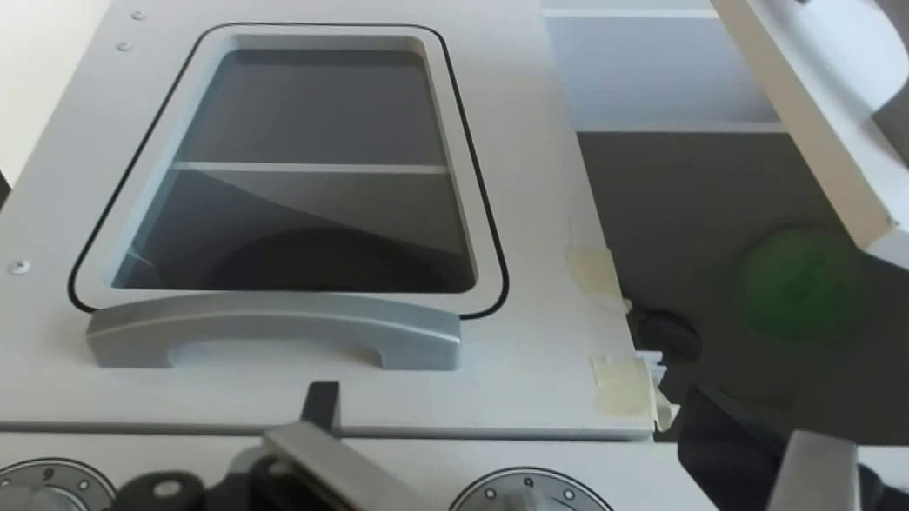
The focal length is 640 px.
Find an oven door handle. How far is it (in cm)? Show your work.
Location: (276, 327)
Edge pixels: (87, 329), (460, 332)
Size in the image = sqrt((460 - 87)^2 + (332 - 329)^2) = 373 px
True size ≈ 12.3 cm
Distance = focal length * true size / size in the image = 640 * 12.3 / 373 = 21.1 cm
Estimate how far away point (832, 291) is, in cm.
35.4
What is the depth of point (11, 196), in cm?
27.5
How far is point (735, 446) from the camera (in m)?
0.138
